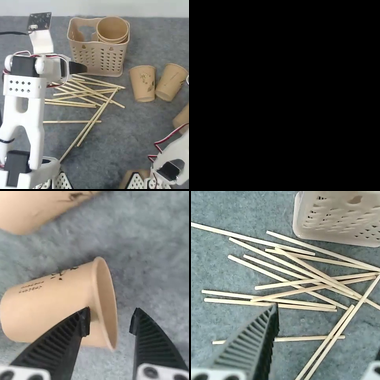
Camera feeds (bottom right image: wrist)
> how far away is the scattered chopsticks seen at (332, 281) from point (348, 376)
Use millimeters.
146 mm
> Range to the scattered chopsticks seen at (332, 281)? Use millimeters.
253 mm
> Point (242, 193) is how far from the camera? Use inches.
9.4 in
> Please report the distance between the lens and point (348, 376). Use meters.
0.277 m
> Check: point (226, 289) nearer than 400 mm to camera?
yes
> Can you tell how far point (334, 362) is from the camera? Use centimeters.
27.3 cm
